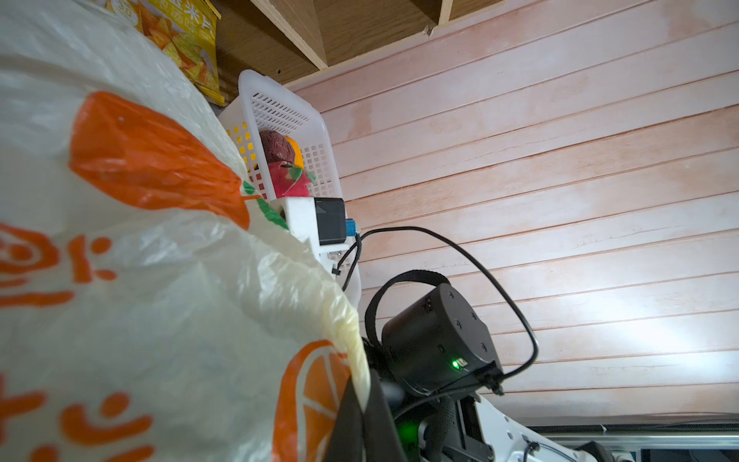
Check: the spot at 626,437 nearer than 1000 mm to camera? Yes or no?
yes

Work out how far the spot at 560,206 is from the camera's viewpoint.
approximately 518 mm

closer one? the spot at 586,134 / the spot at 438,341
the spot at 438,341

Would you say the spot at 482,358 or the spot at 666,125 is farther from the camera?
the spot at 666,125

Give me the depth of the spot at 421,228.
approximately 537 mm

